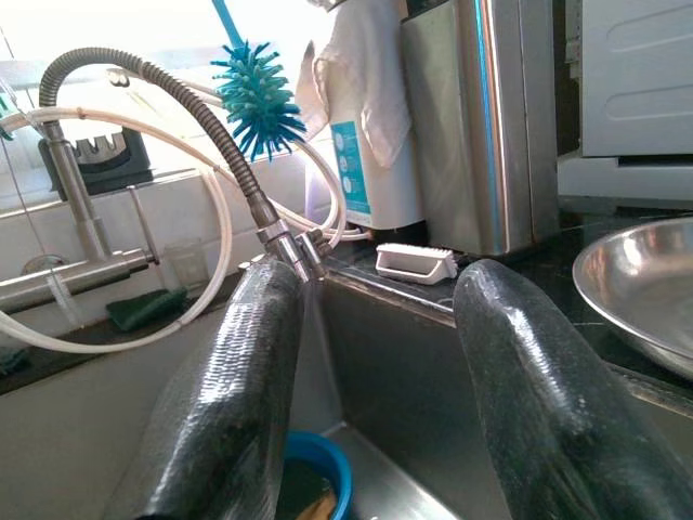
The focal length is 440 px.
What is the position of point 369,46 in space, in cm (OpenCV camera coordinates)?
(1.8, -20.2, 41.1)

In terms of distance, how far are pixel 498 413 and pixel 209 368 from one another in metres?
0.049

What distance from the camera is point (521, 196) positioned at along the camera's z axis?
0.389m

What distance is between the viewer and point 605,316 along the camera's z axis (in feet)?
0.741

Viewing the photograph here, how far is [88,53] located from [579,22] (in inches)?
22.25

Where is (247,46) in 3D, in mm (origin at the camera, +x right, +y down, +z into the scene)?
(-81, -166, 338)

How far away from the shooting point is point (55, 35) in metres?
0.451

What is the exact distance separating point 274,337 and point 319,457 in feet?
1.466

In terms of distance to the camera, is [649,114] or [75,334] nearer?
[75,334]

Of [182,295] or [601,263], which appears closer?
[601,263]

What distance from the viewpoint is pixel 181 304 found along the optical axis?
44.7 cm

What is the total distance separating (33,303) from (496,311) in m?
0.422

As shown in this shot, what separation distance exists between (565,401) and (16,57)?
0.577m

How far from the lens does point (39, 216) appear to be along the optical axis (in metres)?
0.405

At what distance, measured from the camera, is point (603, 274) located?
0.263 metres

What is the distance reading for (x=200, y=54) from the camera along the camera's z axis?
0.486 m

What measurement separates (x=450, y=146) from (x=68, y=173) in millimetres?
341

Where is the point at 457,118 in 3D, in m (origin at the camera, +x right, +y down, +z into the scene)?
(0.093, -0.122, 0.377)

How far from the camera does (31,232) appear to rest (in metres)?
0.402

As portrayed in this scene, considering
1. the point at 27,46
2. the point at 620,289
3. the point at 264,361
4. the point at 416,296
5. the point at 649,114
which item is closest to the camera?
the point at 264,361

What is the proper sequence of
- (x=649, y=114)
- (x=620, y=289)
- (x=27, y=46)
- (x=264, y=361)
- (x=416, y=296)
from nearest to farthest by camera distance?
(x=264, y=361), (x=620, y=289), (x=416, y=296), (x=27, y=46), (x=649, y=114)

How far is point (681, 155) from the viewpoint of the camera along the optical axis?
0.513m
